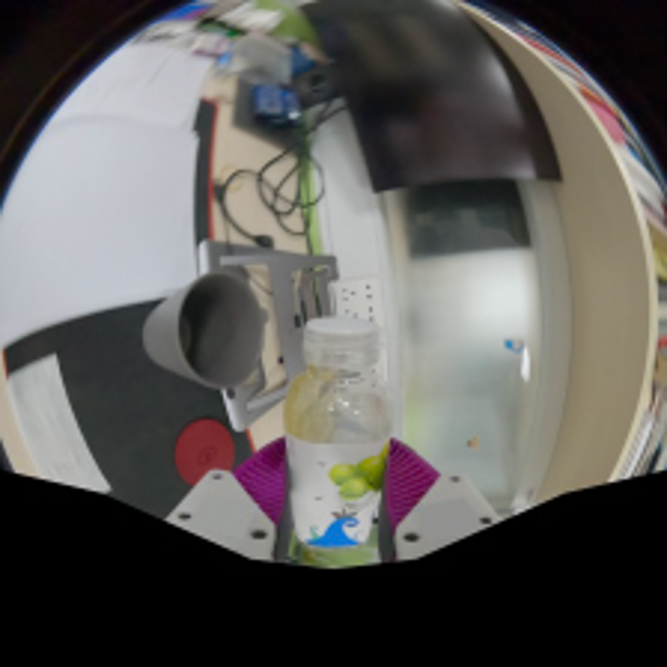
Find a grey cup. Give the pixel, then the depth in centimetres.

(215, 329), 23 centimetres

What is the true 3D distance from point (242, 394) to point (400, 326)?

29 centimetres

